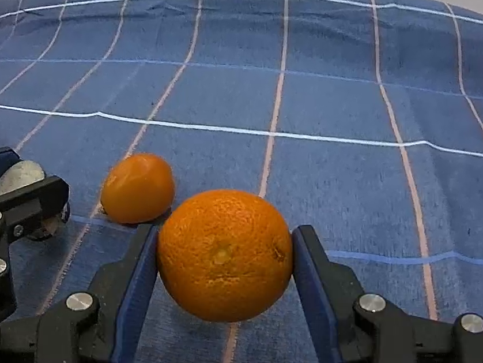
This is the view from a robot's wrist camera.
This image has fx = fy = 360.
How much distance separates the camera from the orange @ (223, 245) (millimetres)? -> Roughly 102 millimetres.
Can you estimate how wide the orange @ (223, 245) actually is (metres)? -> Best guess: 0.04 metres.
